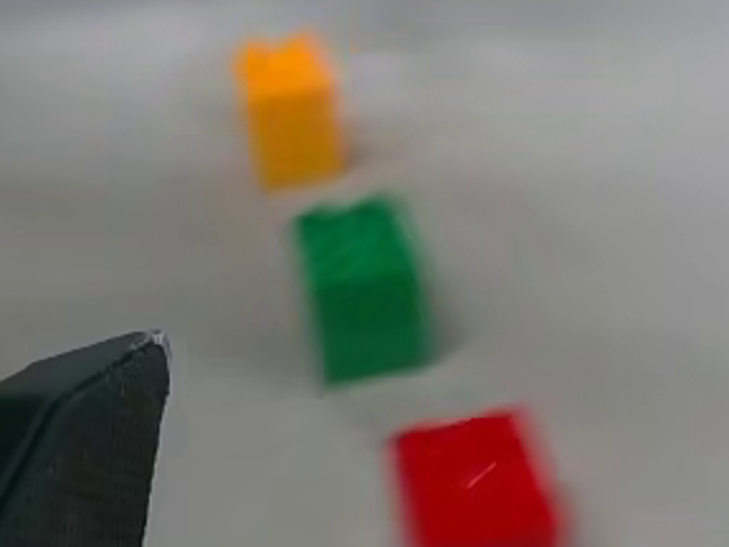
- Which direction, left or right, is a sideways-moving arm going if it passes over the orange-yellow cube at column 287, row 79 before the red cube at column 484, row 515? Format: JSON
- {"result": "right"}
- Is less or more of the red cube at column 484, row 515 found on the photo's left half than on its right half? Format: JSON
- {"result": "less"}
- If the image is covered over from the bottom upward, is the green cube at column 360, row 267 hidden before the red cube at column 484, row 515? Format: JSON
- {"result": "no"}
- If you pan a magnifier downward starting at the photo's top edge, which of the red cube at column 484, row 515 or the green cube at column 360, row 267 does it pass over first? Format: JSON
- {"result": "the green cube"}
